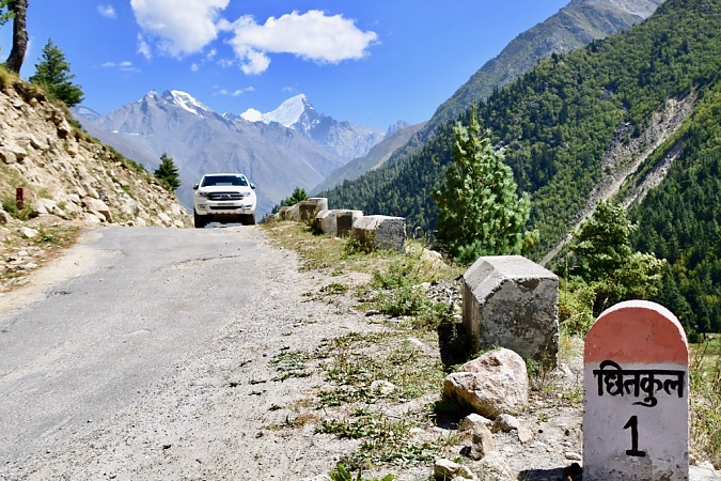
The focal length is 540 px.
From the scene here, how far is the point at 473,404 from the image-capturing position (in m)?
4.30

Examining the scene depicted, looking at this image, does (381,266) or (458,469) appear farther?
(381,266)

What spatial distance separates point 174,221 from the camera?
28.7 metres

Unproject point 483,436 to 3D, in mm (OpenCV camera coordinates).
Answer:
(866, 1384, 3759)

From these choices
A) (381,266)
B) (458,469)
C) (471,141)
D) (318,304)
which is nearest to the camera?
(458,469)

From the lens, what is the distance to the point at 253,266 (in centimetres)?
1128

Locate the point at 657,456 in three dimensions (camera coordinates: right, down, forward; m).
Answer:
(1.86, 1.36, 3.36)

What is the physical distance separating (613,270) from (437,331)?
97.7ft

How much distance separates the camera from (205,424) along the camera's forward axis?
4457 mm

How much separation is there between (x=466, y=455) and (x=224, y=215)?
682 inches

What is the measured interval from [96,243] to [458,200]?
41.0ft

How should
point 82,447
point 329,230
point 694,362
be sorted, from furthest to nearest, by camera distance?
point 329,230 → point 694,362 → point 82,447

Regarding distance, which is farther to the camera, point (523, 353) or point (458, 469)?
point (523, 353)

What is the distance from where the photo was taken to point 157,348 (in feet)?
21.5

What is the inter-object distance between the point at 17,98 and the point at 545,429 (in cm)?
2201

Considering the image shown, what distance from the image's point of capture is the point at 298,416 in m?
4.41

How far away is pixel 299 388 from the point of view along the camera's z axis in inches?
199

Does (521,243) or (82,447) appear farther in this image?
(521,243)

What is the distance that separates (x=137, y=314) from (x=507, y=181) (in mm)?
16779

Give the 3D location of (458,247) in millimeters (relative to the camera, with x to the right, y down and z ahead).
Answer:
(3496, 256, 19157)

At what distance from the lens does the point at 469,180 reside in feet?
67.8

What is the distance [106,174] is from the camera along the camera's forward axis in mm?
24514

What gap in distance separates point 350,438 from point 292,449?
44cm
